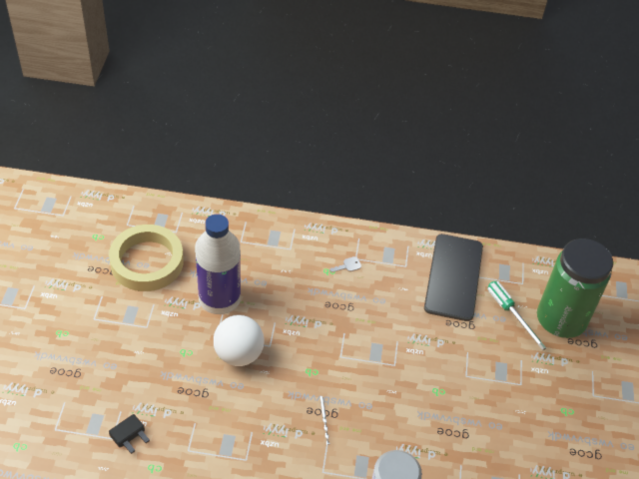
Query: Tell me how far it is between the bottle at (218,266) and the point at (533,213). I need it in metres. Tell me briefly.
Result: Just about 1.33 m.
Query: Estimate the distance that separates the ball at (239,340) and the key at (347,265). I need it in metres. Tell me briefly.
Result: Around 0.23 m.
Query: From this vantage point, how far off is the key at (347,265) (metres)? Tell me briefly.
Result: 1.43 m.
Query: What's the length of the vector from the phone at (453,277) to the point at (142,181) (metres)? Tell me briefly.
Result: The distance is about 1.20 m.
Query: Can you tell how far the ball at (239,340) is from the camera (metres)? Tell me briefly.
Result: Roughly 1.27 m from the viewpoint.
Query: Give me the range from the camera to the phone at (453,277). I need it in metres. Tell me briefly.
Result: That's 1.42 m.
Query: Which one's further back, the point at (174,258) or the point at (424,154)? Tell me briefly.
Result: The point at (424,154) is the more distant one.
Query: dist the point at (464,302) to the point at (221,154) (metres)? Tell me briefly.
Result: My estimate is 1.23 m.
